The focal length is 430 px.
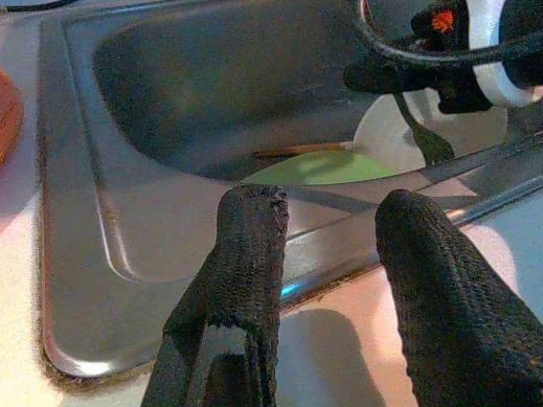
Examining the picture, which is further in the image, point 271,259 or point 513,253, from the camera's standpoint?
point 513,253

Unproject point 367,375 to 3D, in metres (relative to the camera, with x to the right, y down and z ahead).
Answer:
(0.025, 0.045, 0.111)

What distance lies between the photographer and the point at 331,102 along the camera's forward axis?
22.15 inches

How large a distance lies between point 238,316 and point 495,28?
18.6 centimetres

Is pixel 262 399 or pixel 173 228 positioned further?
pixel 173 228

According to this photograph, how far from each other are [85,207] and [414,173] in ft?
0.449

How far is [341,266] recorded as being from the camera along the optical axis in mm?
131

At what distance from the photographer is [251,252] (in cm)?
7.5

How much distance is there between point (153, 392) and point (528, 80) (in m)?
0.210

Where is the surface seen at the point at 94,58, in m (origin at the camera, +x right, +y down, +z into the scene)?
(-0.146, -0.120, 0.355)

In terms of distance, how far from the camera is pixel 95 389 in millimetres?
112

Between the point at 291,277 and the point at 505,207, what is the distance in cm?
9.7

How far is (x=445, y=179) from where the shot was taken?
17.5cm

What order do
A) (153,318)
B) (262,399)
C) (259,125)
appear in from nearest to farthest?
(262,399)
(153,318)
(259,125)

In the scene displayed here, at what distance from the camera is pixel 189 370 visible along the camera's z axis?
6.2 centimetres

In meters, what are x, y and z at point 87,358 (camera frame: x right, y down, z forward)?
(-0.048, 0.041, 0.116)

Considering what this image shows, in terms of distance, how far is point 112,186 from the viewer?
0.185 meters

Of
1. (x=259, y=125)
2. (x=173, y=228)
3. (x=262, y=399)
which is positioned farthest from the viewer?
(x=259, y=125)

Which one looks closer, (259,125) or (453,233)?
(453,233)

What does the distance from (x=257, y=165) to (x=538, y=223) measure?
0.373 metres

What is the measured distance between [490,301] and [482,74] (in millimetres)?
169

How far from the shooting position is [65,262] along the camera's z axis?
14.8cm

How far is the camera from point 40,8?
45.4 cm
